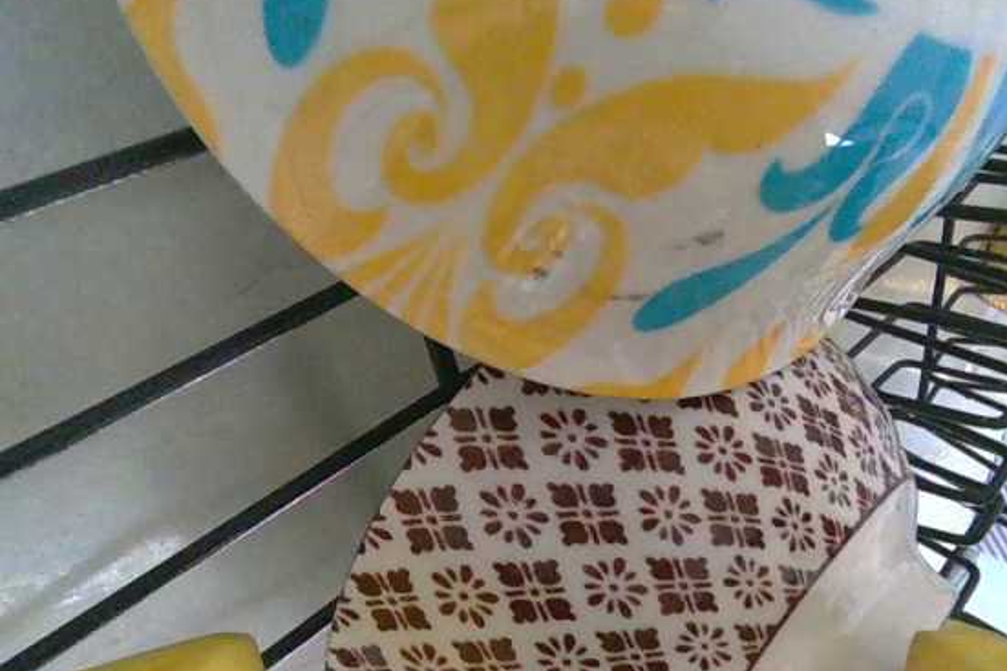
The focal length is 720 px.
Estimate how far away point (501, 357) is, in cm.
7.4
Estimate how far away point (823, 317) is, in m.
0.087
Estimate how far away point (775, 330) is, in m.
0.080
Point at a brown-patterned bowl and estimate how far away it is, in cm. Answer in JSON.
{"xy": [627, 617], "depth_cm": 8.0}
